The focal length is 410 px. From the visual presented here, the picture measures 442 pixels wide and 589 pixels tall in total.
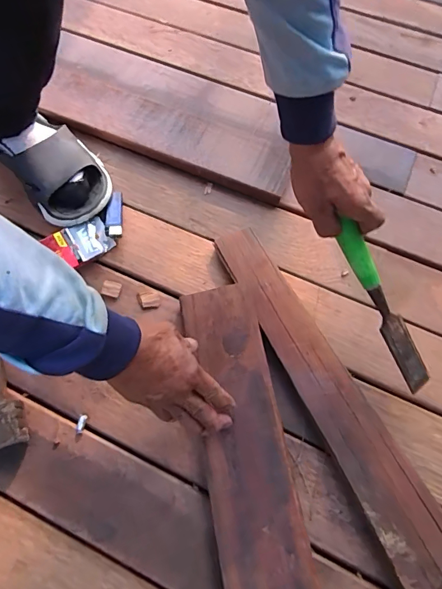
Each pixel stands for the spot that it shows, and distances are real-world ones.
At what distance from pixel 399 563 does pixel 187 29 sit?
82.6 centimetres

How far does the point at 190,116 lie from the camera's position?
2.003ft

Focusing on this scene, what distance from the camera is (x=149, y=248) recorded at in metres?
0.559

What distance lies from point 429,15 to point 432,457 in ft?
2.587

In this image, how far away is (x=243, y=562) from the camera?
42.9cm

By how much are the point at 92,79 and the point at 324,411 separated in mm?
593

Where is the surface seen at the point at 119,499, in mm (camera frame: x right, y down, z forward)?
(-108, 214, 460)

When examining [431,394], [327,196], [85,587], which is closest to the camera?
[327,196]

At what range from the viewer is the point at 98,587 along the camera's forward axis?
0.433m

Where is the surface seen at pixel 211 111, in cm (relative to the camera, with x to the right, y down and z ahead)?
(-1.6, -29.6, 63.7)

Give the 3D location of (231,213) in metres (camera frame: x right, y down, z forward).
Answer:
(0.015, -0.118, 0.587)

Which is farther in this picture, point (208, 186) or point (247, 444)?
point (208, 186)

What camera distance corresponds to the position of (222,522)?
17.36 inches

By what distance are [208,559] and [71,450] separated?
7.08 inches

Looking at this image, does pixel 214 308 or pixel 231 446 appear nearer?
pixel 231 446

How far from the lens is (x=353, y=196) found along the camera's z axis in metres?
0.379

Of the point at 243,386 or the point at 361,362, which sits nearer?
the point at 243,386

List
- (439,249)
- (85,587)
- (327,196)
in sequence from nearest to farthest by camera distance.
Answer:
(327,196)
(85,587)
(439,249)

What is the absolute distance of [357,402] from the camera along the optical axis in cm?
48.7

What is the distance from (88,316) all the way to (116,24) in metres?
0.652

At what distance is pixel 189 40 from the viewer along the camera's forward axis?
70.0cm

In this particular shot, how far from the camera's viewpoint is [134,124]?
60.6cm

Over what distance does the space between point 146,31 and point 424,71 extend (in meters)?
0.495
